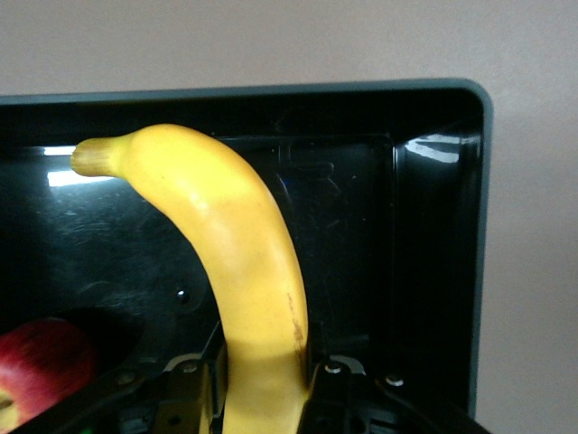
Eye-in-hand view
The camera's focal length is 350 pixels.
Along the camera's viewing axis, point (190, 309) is 249 millimeters out.
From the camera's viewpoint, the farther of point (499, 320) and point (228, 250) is point (499, 320).
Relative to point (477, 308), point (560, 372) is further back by 96 millimeters.
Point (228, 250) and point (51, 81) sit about 201 millimeters from each other.
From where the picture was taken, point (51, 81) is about 230 millimeters away.
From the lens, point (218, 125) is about 192 millimeters away.
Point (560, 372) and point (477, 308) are 164 millimeters apart.
